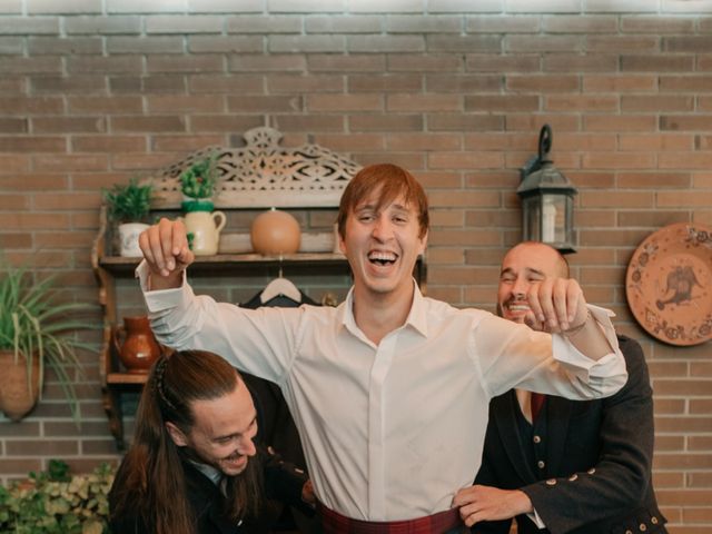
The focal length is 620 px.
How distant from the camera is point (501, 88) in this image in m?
2.39

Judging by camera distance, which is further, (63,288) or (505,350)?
(63,288)

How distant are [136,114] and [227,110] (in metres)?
0.35

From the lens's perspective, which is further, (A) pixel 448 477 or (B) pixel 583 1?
(B) pixel 583 1

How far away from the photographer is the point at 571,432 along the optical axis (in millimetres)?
1445

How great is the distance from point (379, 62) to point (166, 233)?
1.56m

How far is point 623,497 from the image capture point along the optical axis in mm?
1323

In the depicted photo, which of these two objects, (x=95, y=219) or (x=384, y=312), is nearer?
(x=384, y=312)

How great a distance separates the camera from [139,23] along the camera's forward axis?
7.77ft

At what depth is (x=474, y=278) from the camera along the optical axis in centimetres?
242

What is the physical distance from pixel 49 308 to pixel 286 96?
3.97 feet

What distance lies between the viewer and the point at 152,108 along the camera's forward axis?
238cm

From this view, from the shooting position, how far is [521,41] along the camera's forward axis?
93.8 inches

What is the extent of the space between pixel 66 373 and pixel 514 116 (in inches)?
78.3

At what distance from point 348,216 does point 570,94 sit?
1.49m

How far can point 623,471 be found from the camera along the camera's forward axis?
1.32 meters

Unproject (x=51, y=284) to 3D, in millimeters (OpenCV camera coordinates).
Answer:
(-1174, 67, 2400)

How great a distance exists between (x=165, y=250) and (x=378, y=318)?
47 centimetres

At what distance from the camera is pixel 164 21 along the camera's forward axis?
7.76 feet

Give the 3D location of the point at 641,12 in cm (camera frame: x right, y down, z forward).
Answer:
(109, -97, 238)

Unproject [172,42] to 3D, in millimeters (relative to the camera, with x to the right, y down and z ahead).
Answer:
(-697, -854, 2371)
